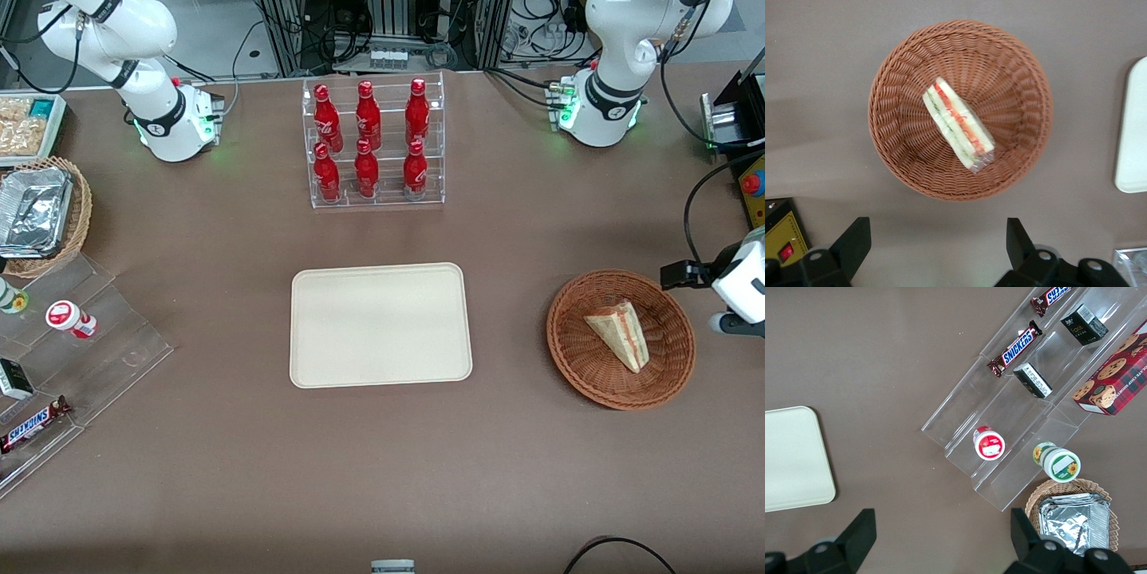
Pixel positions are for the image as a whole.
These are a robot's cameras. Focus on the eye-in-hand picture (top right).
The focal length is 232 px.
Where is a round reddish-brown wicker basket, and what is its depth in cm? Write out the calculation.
Pixel: (894, 89)
Edge pixels: (868, 110), (1052, 110)
Apparent size = 1052 - 868 = 184 px
Actual size: about 28.6 cm
Distance = focal length * actual size / apparent size = 232 * 28.6 / 184 = 36.1 cm
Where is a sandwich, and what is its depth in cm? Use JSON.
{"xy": [958, 124], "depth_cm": 32.7}
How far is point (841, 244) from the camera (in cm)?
11.5
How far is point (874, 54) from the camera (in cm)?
38.2
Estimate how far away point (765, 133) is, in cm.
42.7
